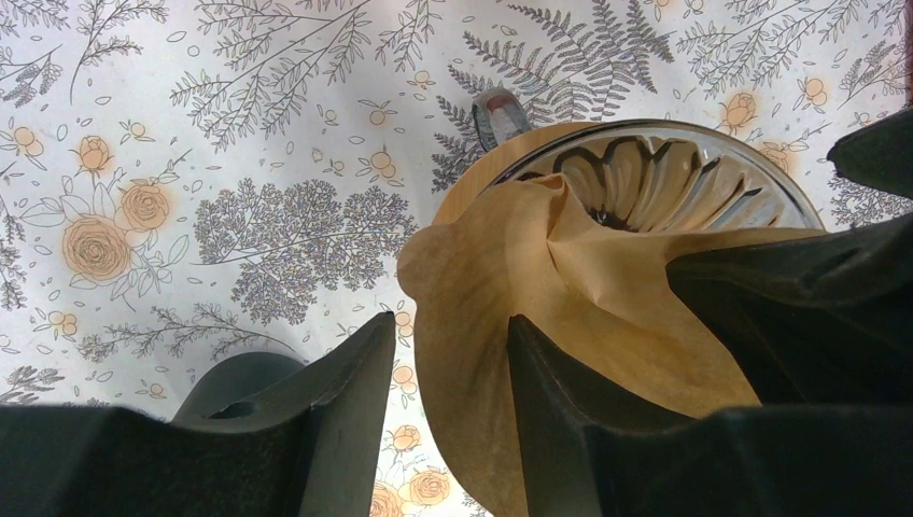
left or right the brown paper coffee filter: Right
